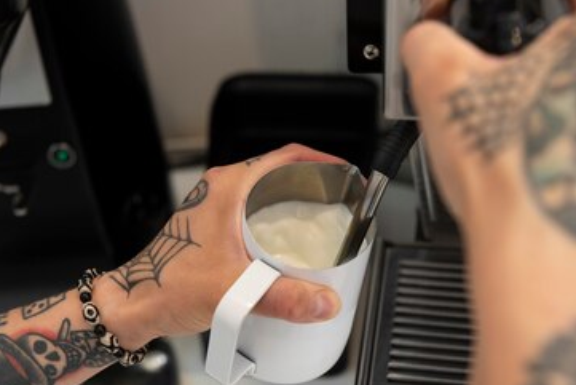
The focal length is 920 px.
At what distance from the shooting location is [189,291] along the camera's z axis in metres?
0.55

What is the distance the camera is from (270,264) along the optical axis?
0.49 meters

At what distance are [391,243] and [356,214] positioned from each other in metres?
0.14

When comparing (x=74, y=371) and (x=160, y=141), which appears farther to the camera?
(x=160, y=141)

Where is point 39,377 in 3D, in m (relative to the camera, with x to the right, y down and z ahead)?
(-0.17, 0.12, 0.62)

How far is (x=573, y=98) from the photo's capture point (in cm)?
33

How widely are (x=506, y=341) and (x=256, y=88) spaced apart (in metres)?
0.59

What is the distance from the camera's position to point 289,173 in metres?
0.55

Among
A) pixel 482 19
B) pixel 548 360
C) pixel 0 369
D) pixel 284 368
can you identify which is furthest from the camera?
pixel 0 369

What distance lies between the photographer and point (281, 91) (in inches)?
34.6

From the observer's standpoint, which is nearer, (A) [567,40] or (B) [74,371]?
(A) [567,40]

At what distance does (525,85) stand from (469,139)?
0.03m

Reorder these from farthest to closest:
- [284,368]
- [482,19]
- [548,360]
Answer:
[284,368] → [482,19] → [548,360]

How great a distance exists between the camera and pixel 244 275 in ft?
1.57

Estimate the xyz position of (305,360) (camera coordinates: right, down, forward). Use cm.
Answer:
(1, 10, 52)

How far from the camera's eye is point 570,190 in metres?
0.33

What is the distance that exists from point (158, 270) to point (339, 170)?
0.13 metres

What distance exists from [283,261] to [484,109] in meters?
0.18

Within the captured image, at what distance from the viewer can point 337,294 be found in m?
0.49

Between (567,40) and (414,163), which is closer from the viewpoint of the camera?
(567,40)

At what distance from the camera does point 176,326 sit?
0.58 metres

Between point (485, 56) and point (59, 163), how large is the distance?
1.53ft

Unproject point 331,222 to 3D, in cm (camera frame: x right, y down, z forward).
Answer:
(3, 2, 55)
